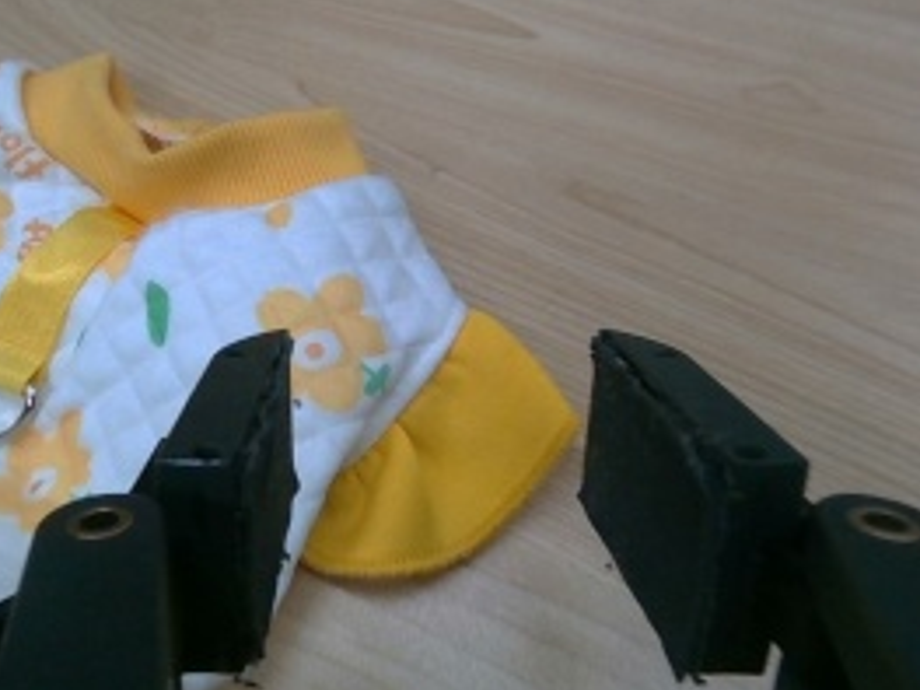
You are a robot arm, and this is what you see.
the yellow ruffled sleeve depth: 15.4 cm
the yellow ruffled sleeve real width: 2.9 cm
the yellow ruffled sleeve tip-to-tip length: 5.6 cm
